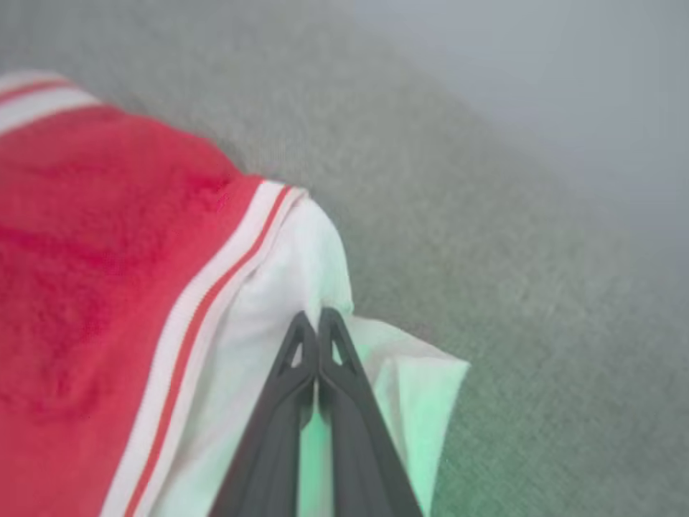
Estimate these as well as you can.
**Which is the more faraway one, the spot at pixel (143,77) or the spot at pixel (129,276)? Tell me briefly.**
The spot at pixel (143,77) is further away.

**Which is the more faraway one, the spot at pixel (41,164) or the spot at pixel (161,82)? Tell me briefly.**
The spot at pixel (161,82) is further away.

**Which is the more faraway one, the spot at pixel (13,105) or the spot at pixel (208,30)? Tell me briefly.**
The spot at pixel (208,30) is further away.

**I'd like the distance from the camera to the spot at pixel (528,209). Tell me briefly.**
Roughly 6.2 in.

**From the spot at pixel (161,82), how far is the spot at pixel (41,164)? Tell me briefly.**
It comes to 2.5 in.

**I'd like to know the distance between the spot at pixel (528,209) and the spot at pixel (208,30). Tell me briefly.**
Around 6.6 in, point to point.

